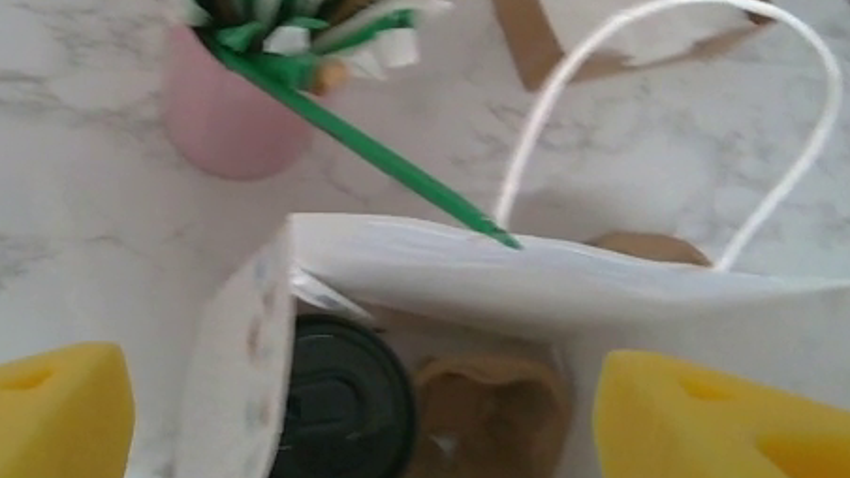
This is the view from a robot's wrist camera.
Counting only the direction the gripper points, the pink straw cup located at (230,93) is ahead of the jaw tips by 24.7 cm.
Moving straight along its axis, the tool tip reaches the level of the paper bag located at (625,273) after 12.8 cm.
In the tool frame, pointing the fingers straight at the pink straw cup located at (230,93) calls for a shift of 6.6 cm to the left and 6.9 cm down.
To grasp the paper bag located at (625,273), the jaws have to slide right.
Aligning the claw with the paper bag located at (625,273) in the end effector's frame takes 8.6 cm to the right and 8.1 cm down.
